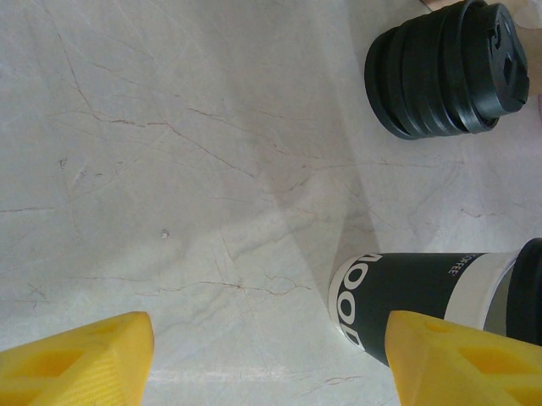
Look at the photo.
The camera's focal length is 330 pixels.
Between the surface at 398,385 and the surface at 270,193, the distance is 14.1 centimeters.
As the crow flies, the surface at 484,150 to the surface at 196,157 is 28.3 centimeters.
Seen from the camera, the surface at 196,157 lies at a depth of 19.1 centimeters.
